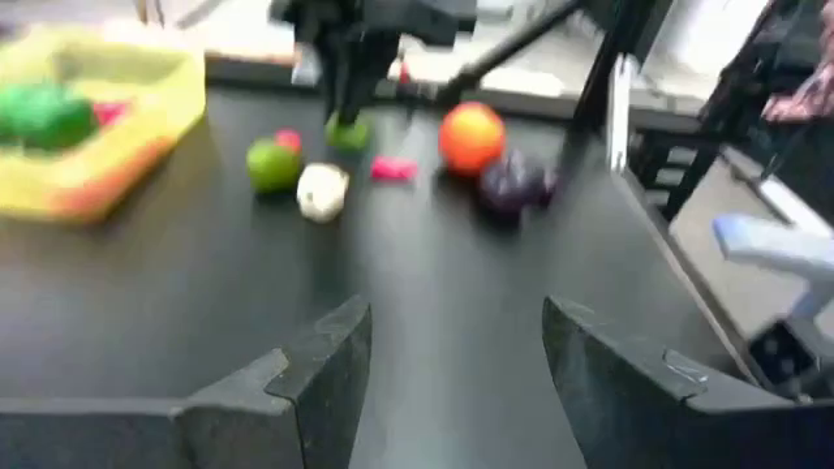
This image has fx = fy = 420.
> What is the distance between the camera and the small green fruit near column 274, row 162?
roughly 40.0 cm
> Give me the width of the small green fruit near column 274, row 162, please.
roughly 5.0 cm
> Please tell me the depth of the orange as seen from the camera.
roughly 44.9 cm
